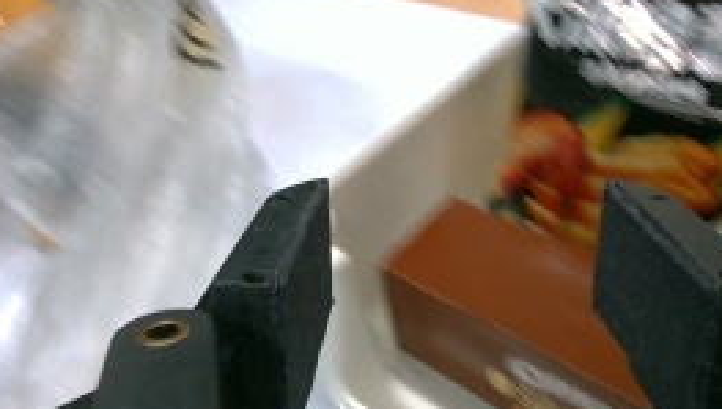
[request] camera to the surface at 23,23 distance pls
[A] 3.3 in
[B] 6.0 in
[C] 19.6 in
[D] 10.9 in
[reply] D
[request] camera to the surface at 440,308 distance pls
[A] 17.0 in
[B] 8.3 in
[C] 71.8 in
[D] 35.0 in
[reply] B
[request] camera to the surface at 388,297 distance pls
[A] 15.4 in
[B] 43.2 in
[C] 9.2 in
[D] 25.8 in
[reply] C
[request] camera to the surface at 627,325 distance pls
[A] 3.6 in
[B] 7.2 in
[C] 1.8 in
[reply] A
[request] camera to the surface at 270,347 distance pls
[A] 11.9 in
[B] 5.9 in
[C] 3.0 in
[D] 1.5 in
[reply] C
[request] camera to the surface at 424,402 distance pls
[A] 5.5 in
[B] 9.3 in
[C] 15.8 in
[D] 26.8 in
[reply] B
